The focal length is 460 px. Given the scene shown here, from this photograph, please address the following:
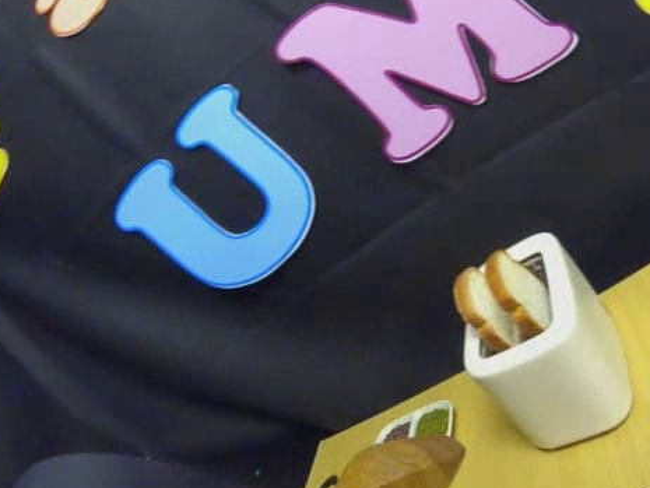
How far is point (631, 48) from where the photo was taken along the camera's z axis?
20.19 inches

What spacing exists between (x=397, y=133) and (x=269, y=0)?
0.325 meters

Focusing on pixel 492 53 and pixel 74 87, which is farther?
pixel 74 87

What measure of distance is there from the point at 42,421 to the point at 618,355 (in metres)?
1.074

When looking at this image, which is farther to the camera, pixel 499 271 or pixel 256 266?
pixel 256 266

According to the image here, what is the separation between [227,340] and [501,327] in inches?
20.57

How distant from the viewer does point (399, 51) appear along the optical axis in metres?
0.604

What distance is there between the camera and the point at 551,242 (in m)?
0.487

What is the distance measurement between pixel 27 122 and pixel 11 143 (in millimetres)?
61

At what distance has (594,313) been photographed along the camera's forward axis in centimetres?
40.4

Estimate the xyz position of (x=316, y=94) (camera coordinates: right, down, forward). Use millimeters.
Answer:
(-16, -259, 645)

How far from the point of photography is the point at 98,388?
0.800 m

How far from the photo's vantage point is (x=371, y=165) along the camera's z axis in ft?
2.182

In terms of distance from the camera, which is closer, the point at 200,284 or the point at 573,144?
the point at 573,144

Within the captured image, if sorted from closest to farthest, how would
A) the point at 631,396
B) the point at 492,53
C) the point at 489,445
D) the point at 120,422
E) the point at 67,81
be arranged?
the point at 631,396
the point at 489,445
the point at 492,53
the point at 67,81
the point at 120,422

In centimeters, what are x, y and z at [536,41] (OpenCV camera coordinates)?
(29.7, -36.3, 55.4)

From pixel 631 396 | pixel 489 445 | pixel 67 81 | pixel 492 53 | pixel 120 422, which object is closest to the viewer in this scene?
pixel 631 396

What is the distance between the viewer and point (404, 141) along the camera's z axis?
64.5cm

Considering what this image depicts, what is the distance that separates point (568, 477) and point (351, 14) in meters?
0.739

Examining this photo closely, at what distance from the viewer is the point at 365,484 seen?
9.2 centimetres

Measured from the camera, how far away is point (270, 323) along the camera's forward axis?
77.3 cm

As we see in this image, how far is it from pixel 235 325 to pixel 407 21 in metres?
0.639

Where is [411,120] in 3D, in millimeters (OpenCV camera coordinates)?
(122, -210, 633)
